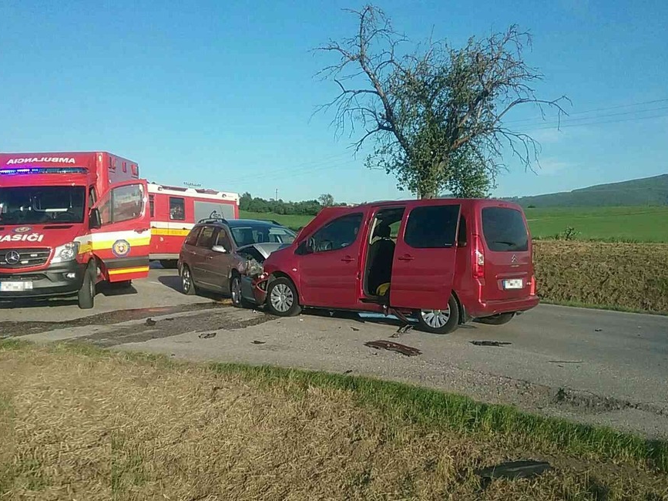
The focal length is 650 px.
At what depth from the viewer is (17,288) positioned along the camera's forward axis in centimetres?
1113

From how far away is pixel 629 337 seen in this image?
9.77 m

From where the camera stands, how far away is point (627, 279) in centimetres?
1772

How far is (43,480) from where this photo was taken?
13.1ft

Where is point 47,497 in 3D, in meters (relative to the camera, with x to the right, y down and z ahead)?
(-1.69, 1.45, 3.81)

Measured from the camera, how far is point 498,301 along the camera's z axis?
9.41m

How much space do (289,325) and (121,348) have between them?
2.90 meters

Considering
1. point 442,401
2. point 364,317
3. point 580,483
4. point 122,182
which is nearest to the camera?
point 580,483

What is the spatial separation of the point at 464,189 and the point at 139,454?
77.1ft

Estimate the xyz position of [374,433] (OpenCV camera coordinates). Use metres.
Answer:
(0.29, 1.34, 4.76)

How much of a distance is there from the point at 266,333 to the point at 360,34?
741 inches

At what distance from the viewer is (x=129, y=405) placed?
5.30 metres

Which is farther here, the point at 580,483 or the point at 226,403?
the point at 226,403

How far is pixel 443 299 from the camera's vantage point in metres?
9.35

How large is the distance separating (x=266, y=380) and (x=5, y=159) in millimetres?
9809

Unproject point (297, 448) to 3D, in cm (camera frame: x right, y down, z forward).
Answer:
(-26, 137, 448)

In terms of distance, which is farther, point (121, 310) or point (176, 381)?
point (121, 310)

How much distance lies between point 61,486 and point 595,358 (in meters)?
6.50

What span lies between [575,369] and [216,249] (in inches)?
312

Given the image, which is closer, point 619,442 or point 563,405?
point 619,442

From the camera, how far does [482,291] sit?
9.18 metres

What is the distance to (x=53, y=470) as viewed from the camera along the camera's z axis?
13.5 feet

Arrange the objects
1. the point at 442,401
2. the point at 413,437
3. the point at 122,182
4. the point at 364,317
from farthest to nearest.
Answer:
1. the point at 122,182
2. the point at 364,317
3. the point at 442,401
4. the point at 413,437
